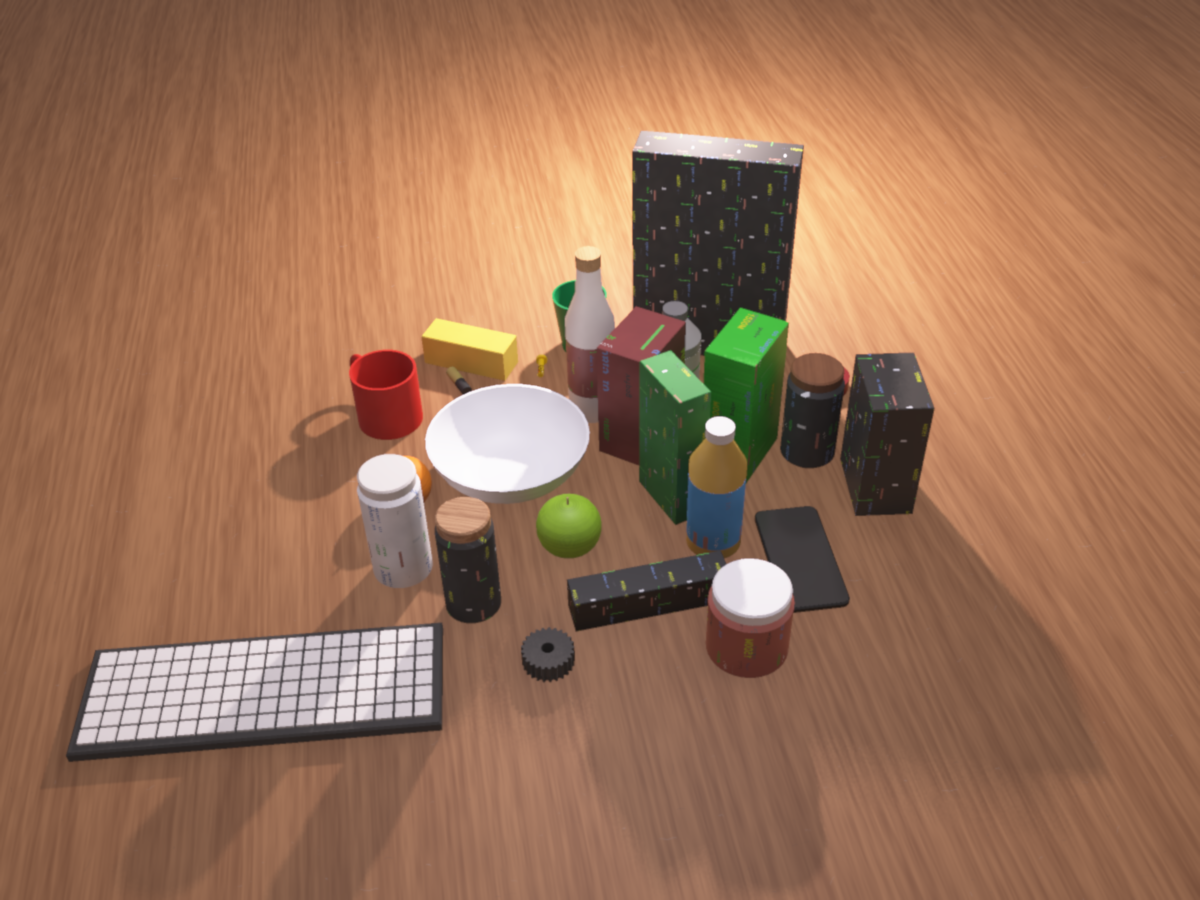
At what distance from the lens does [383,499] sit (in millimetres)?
1255

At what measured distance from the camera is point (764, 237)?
1513 millimetres

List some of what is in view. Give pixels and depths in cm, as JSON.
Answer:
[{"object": "bowl", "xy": [507, 442], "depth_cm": 151.7}, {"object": "jar", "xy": [812, 410], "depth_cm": 141.4}]

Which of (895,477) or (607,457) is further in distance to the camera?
(607,457)

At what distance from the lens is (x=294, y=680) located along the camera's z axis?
1.237 m

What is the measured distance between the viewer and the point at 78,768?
118.1 cm

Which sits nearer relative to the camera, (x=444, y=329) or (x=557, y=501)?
(x=557, y=501)

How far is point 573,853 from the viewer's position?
43.46 inches

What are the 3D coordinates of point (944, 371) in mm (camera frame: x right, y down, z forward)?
(452, -103, 1617)

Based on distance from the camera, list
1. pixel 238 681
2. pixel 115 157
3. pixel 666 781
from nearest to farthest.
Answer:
1. pixel 666 781
2. pixel 238 681
3. pixel 115 157

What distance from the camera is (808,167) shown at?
79.97 inches

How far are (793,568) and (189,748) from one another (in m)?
0.648

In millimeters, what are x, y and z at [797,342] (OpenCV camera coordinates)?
(268, -146, 1671)

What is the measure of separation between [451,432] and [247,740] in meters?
0.457

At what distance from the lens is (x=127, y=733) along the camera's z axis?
1.190 m

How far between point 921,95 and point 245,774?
66.34 inches

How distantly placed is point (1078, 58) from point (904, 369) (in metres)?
1.291

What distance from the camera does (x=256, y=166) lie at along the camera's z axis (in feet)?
6.785
